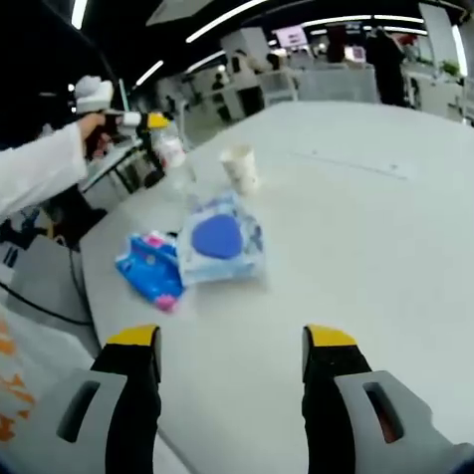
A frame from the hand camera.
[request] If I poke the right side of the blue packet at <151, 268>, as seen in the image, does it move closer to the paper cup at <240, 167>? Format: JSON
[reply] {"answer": "no"}
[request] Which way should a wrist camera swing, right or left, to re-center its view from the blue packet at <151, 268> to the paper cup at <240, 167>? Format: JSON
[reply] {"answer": "right"}
